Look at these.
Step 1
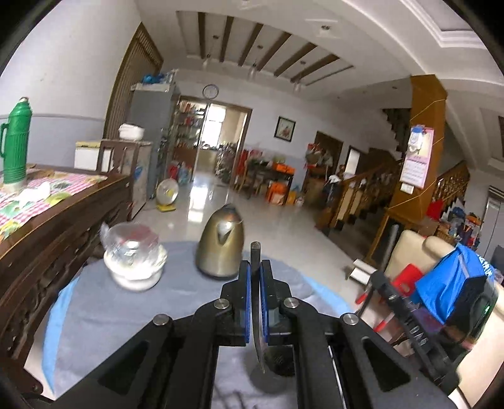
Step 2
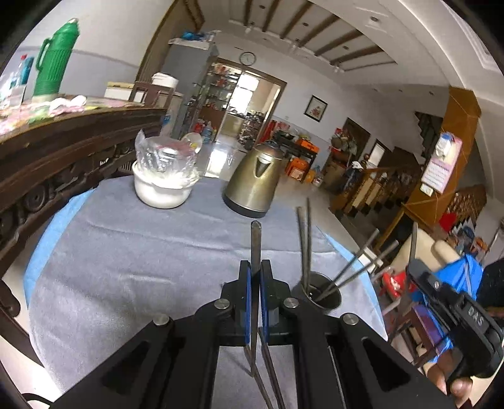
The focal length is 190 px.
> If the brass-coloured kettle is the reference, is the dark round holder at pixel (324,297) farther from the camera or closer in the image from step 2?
closer
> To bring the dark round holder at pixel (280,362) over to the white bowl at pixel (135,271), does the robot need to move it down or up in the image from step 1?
up
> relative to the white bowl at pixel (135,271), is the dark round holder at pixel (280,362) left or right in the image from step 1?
right
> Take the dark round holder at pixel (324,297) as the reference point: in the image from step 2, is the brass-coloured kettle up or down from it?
up
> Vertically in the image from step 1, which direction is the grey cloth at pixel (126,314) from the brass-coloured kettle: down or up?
down
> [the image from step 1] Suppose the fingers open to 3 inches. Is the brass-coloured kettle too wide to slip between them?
Yes
